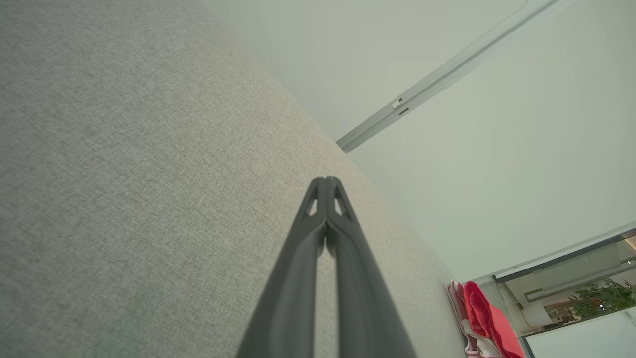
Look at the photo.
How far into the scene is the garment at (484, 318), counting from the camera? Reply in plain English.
It's 46.0 cm away.

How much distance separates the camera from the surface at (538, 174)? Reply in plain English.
Roughly 85.7 cm from the viewpoint.

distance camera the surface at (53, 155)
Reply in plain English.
Depth: 13.8 cm.

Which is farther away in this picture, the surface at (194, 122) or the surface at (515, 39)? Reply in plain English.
My answer is the surface at (515, 39).

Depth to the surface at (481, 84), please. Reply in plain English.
It's 71.7 cm away.

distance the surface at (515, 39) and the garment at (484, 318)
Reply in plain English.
Close to 68.7 cm.

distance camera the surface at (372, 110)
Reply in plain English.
78.6 cm.

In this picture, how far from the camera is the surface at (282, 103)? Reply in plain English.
I'd say 39.5 cm.

